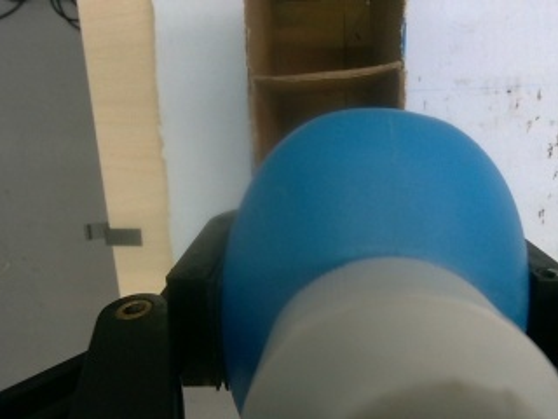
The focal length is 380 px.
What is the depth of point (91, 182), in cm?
108.8
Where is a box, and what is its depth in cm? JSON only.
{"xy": [325, 63], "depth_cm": 39.1}
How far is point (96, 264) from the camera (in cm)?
113.4
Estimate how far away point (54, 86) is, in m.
1.047
